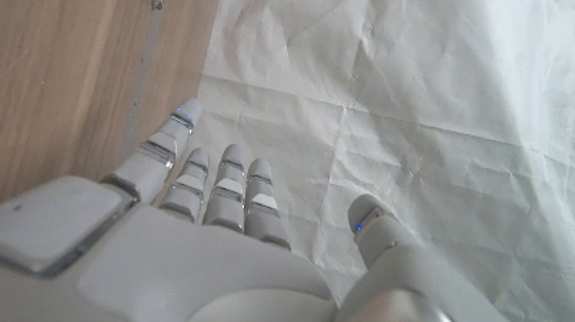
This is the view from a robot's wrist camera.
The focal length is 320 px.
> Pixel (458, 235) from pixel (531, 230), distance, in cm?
around 10.1 centimetres
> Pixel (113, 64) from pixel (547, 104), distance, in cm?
around 60.6 centimetres
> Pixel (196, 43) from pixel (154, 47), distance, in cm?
around 15.8 centimetres
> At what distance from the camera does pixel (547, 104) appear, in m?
around 0.533 metres
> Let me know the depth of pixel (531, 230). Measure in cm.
around 51.9 centimetres
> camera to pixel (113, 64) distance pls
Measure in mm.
around 202 millimetres
